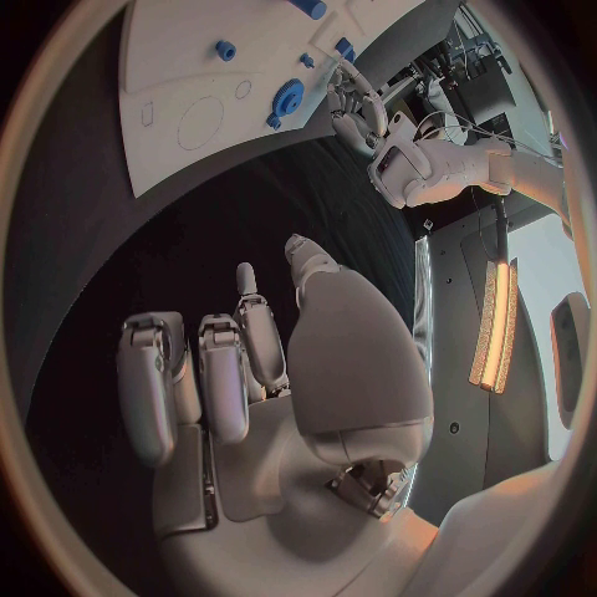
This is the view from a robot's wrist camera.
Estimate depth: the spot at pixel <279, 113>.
21.7 cm.
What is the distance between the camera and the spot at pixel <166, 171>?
15.3 cm.
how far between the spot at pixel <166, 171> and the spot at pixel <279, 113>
19.1 cm.
